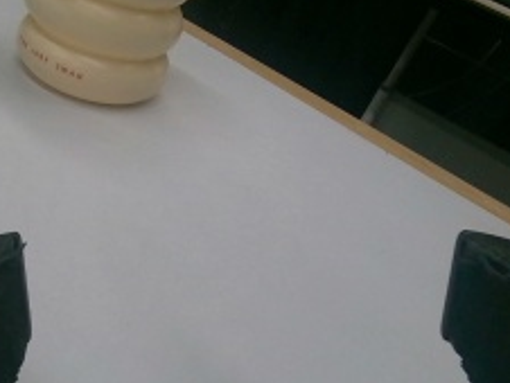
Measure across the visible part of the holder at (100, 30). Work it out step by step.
Physical size ~ 10.1 cm
Edge pixels: (21, 29), (181, 29)
Apparent size = 181 - 21 = 160 px
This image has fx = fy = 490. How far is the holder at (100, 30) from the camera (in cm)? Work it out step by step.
Distance = focal length * physical size / apparent size = 490 * 10.1 / 160 = 30.9 cm
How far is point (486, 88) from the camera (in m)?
1.54
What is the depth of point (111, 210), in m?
0.25
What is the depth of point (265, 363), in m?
0.20
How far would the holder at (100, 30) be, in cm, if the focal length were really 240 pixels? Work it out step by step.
Distance = focal length * physical size / apparent size = 240 * 10.1 / 160 = 15.2 cm
